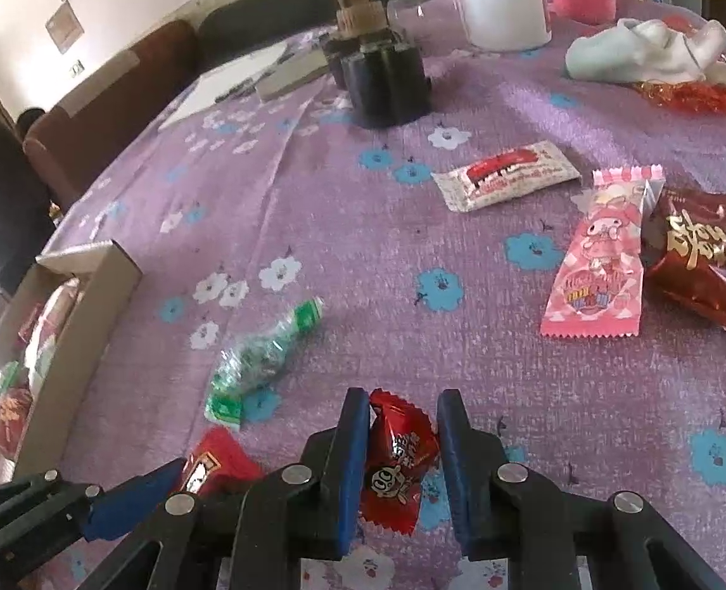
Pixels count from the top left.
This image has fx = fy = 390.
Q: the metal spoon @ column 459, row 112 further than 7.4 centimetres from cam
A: Not in the image
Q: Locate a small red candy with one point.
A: column 399, row 458
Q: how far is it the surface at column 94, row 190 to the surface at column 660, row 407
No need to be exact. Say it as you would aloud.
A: Sixty-three centimetres
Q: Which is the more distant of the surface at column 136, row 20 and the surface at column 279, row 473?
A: The surface at column 136, row 20
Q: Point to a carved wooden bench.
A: Not found
